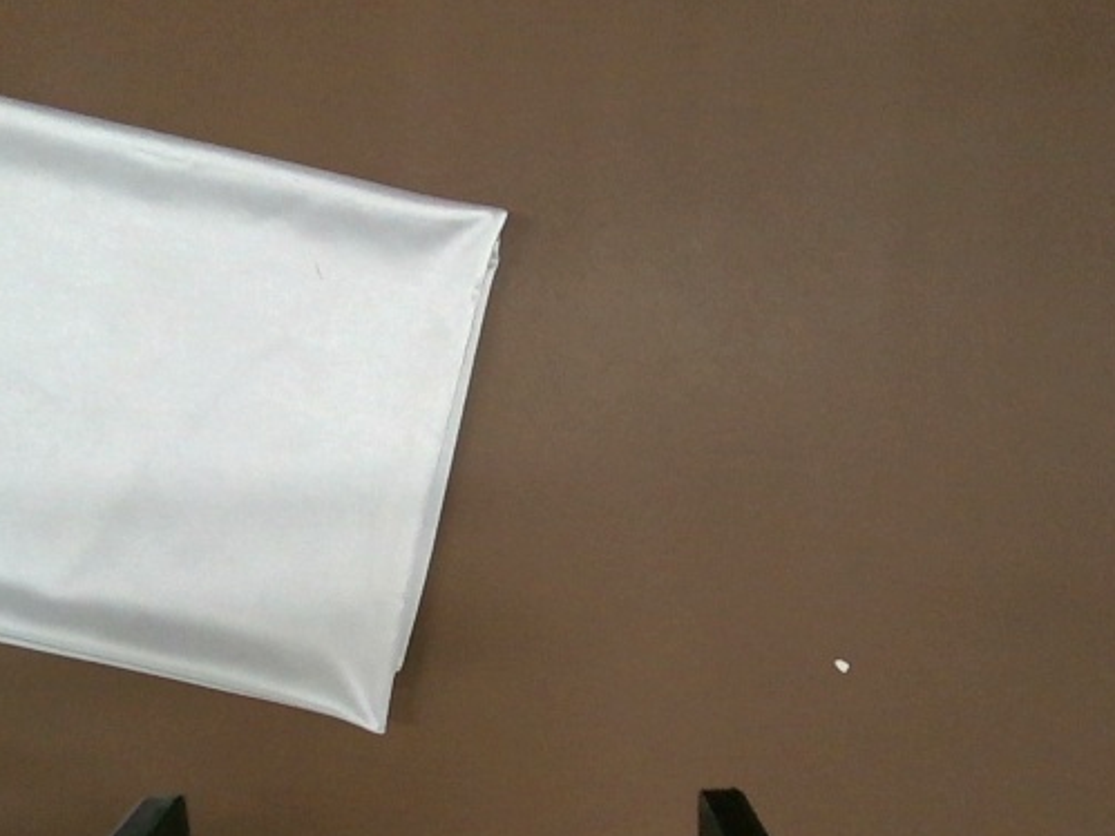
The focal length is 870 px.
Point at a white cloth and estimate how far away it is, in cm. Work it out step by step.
Pixel: (124, 383)
Edge pixels: (29, 643), (145, 134)
Apparent span = sqrt((145 - 29)**2 + (643 - 134)**2) = 522 px
Actual span ~ 34.5 cm
Distance = focal length * actual span / apparent span = 870 * 34.5 / 522 = 57.5 cm
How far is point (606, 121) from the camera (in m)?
0.555
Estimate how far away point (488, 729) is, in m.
0.592
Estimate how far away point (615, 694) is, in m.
0.590
